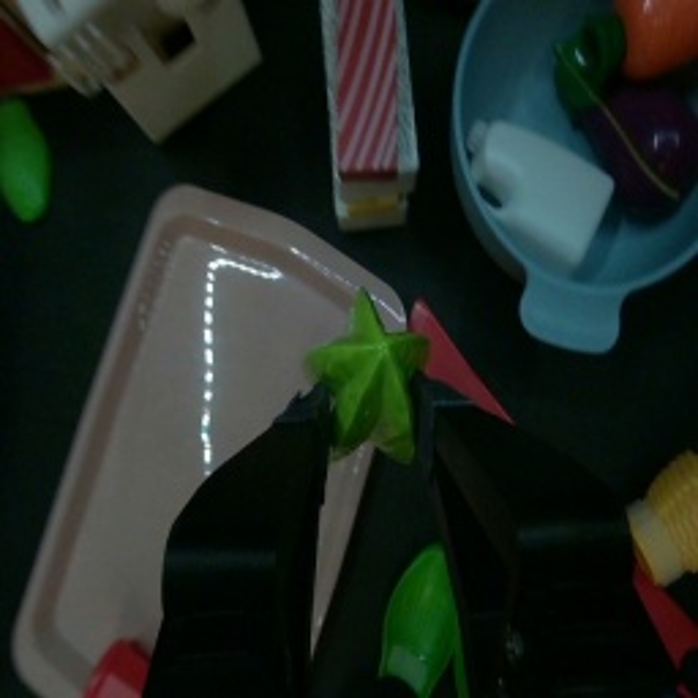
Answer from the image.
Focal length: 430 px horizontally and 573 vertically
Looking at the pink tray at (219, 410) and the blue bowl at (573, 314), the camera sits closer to the blue bowl.
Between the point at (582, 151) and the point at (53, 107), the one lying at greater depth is the point at (53, 107).
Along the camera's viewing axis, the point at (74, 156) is 28 cm out.
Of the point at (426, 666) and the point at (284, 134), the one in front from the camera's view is the point at (426, 666).
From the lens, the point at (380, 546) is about 24 cm away.
